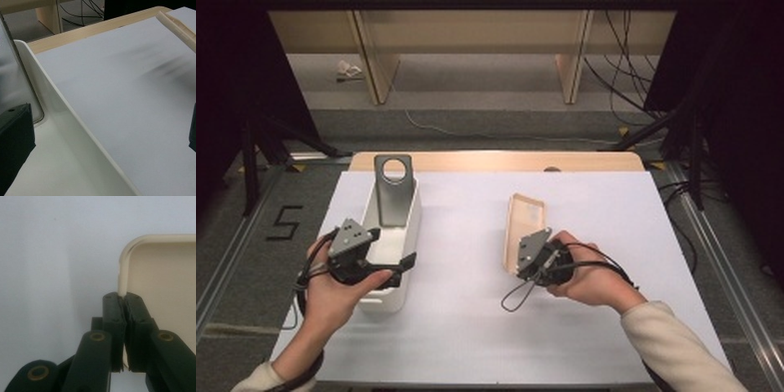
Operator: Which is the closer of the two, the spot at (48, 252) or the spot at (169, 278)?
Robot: the spot at (169, 278)
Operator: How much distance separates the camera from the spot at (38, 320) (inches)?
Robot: 5.9in
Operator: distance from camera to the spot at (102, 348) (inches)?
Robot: 2.5in
